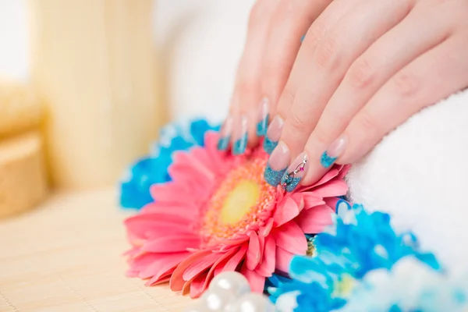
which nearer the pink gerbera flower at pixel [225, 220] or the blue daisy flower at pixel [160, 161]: The pink gerbera flower.
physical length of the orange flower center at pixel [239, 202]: 42 millimetres.
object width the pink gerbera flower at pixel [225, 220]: 88 millimetres.
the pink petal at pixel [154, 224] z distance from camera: 364 millimetres.
